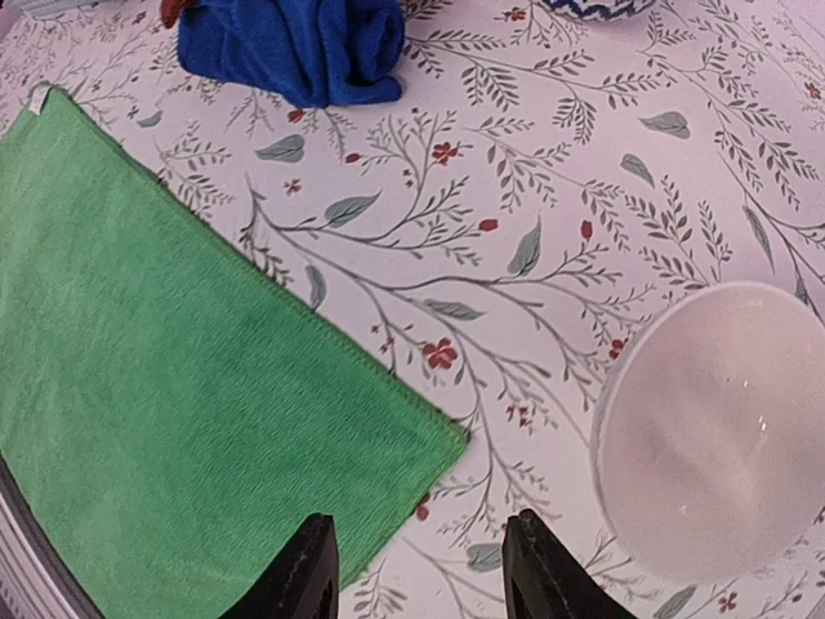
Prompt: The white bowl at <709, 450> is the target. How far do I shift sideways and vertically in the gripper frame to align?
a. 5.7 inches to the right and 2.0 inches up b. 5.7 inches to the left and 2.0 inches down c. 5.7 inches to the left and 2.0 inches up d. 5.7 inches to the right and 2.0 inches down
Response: d

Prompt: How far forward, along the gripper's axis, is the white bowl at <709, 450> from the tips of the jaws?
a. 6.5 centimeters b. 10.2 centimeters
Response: a

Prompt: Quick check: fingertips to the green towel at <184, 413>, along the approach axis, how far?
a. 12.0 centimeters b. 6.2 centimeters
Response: a

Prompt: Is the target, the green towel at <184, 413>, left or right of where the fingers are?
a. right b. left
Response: b

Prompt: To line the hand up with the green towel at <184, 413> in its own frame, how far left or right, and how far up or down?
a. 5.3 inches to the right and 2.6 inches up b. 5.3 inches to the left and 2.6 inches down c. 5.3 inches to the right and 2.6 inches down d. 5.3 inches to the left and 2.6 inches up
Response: b

